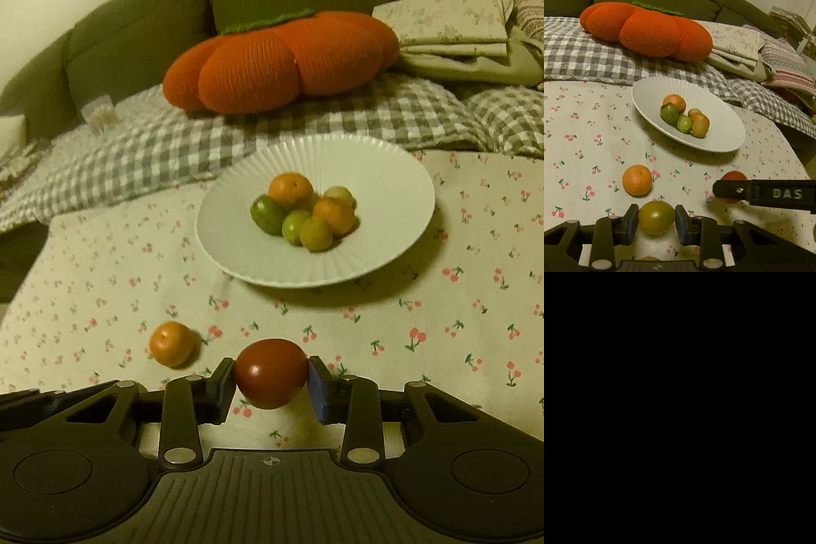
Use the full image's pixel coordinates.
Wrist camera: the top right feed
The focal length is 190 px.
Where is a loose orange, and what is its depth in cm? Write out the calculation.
Position in the image: (637, 180)
Opposite edges: (637, 164), (637, 196)
Span in pixels = 196 - 164 = 32 px
Physical span ≈ 3.6 cm
Distance = focal length · physical span / span in pixels = 190 · 3.6 / 32 = 21.4 cm
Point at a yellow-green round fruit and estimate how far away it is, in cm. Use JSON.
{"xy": [656, 216], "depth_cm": 14.5}
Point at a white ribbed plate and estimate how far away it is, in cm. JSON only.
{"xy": [721, 141], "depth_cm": 29.9}
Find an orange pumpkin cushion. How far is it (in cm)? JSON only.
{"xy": [647, 29], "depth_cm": 31.1}
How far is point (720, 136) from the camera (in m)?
0.315
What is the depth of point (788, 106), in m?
0.593
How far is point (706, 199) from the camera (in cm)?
24.3
